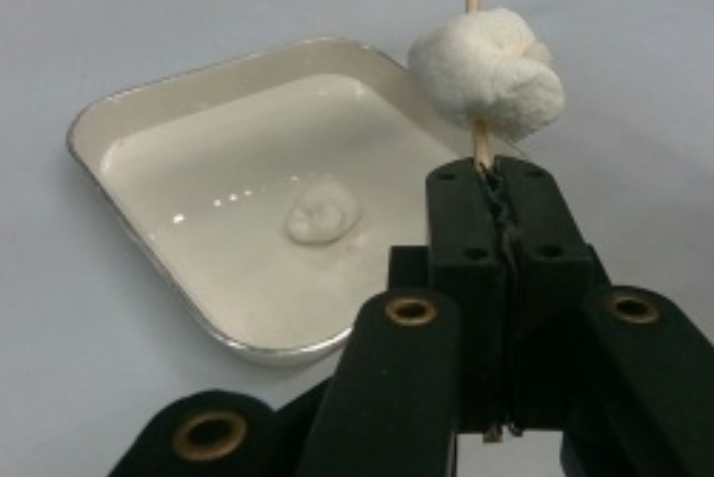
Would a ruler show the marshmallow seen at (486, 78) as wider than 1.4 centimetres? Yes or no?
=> yes
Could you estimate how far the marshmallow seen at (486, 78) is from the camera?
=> Depth: 11.6 centimetres.
